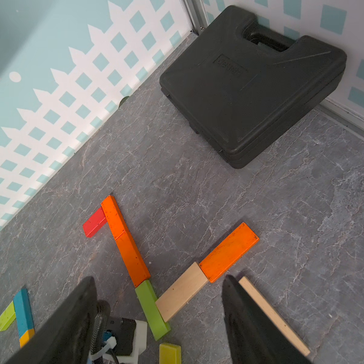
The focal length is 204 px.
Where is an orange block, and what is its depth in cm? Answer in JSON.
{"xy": [229, 252], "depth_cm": 28.9}
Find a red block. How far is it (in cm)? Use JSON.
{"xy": [94, 222], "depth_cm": 43.7}
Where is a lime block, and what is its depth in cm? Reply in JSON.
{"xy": [7, 315], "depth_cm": 47.4}
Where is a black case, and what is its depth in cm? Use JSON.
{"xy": [251, 85], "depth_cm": 30.4}
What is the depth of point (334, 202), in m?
0.261
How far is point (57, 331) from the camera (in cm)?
6.4
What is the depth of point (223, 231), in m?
0.316
